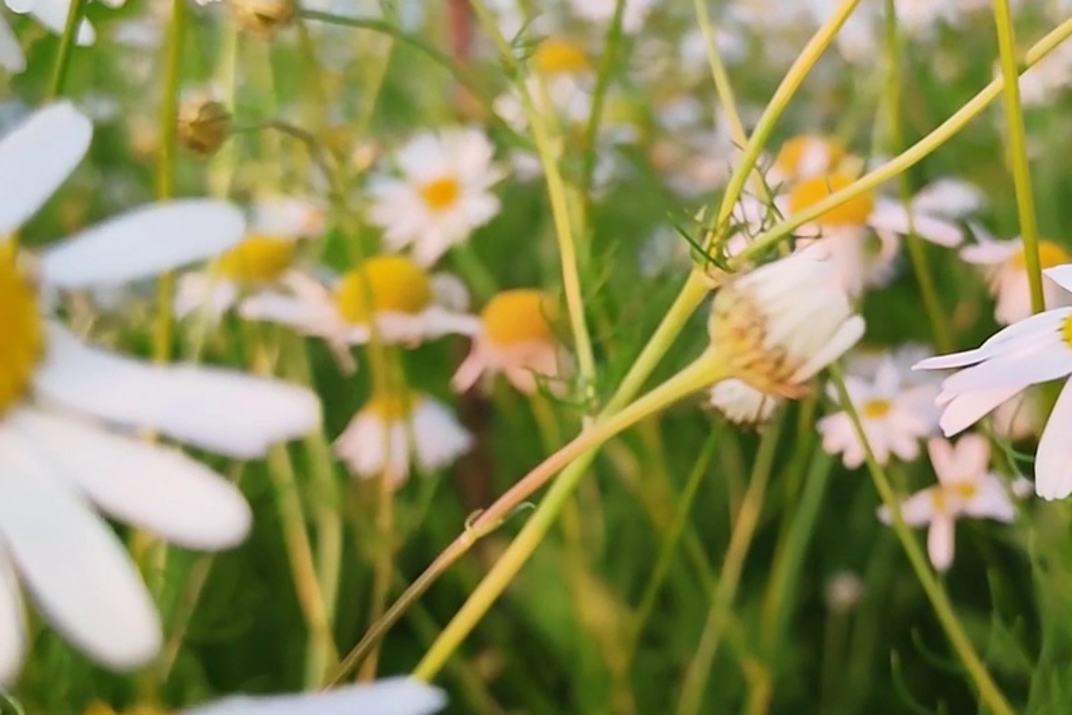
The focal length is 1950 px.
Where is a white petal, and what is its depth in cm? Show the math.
Pixel: (177, 399)
Endpoints: (38, 372), (316, 428)
Size in pixels = sqrt((316 - 38)^2 + (428 - 372)^2) = 284 px
Actual size: about 1.6 cm
Distance = focal length * actual size / size in pixels = 1950 * 1.6 / 284 = 11.0 cm
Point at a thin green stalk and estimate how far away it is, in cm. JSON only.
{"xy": [1011, 86], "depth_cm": 14.9}
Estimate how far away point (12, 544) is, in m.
0.11
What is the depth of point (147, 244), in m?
0.12
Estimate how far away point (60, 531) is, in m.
0.11
